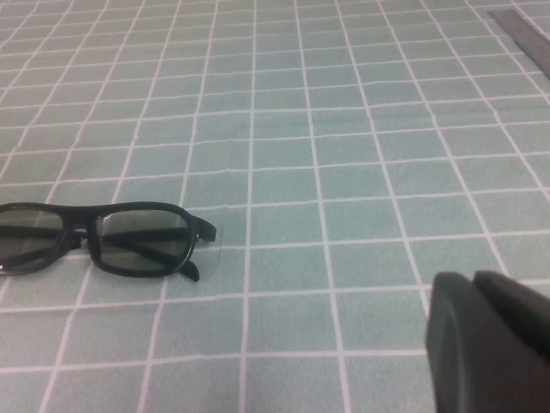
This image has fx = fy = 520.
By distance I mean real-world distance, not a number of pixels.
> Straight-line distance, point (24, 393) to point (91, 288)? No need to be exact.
7 cm
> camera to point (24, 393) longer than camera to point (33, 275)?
No.
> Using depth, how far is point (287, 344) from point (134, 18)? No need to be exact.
Looks like 55 cm.
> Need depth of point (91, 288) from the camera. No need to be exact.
Maybe 33 cm.
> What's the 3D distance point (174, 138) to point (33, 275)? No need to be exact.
Just about 17 cm.
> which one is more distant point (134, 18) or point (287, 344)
Point (134, 18), it's more distant.
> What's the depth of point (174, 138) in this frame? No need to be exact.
The camera is 46 cm from point (174, 138).
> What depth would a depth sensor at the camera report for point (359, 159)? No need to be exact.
Point (359, 159) sits about 41 cm away.
